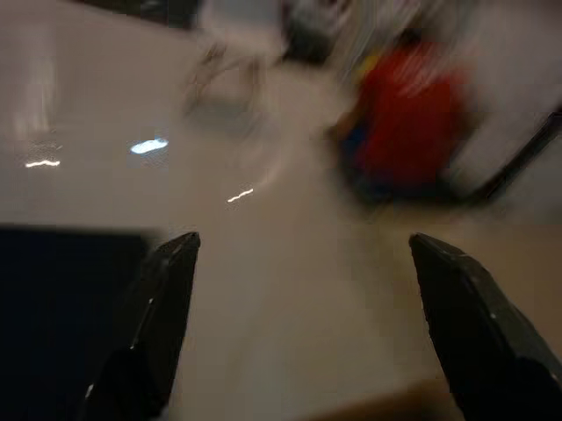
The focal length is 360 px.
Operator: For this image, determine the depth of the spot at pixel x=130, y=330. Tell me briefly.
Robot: From the lens, the spot at pixel x=130, y=330 is about 6.8 centimeters away.
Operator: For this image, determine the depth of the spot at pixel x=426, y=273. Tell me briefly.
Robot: From the lens, the spot at pixel x=426, y=273 is about 10.0 centimeters away.
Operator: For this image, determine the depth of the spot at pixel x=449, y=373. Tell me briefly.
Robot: From the lens, the spot at pixel x=449, y=373 is about 8.4 centimeters away.
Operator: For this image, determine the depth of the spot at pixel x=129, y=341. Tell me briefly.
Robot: From the lens, the spot at pixel x=129, y=341 is about 6.6 centimeters away.
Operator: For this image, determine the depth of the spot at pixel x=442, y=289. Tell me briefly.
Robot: From the lens, the spot at pixel x=442, y=289 is about 8.9 centimeters away.
